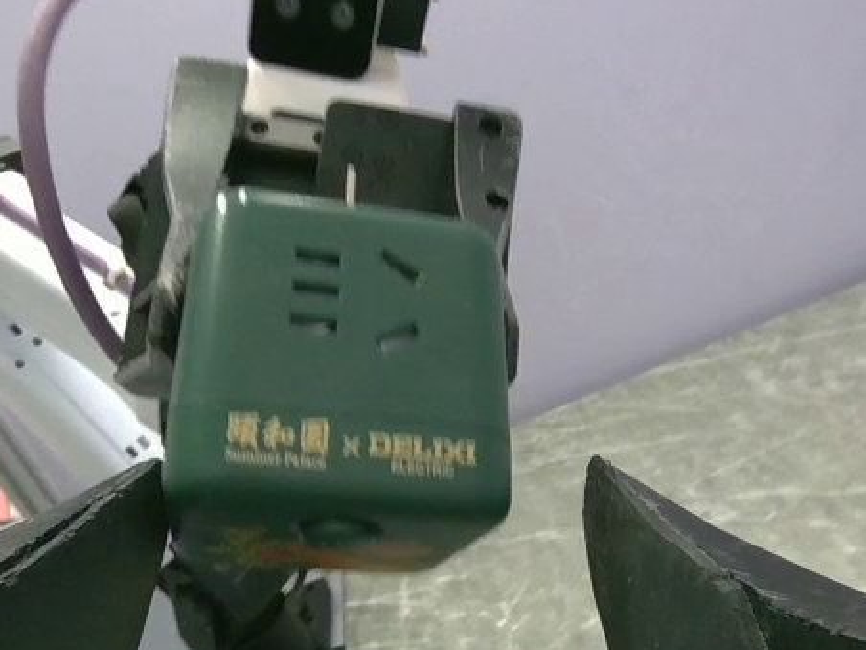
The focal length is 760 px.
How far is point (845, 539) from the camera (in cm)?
46.9
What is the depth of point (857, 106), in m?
0.725
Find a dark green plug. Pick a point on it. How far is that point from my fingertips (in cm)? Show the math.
Where the fingertips would meet: at (370, 481), depth: about 14.9 cm
Dark green plug: at (338, 428), depth: about 11.8 cm
Forward = object depth - fingertip depth = 11.8 - 14.9 = -3.1 cm
Right of the fingertips: about -0.4 cm
Down from the fingertips: about -1.2 cm
Distance = sqrt(forward^2 + right^2 + down^2) = sqrt((-3.1)^2 + (-0.4)^2 + (-1.2)^2) = 3.3 cm
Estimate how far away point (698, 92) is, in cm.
70.8
